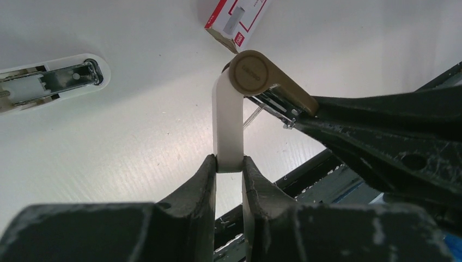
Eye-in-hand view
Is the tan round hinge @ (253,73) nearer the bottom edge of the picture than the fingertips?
no
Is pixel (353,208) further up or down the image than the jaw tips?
down
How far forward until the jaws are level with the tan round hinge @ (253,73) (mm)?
29
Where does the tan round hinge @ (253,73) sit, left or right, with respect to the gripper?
right
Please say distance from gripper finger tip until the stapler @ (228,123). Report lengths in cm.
2.7
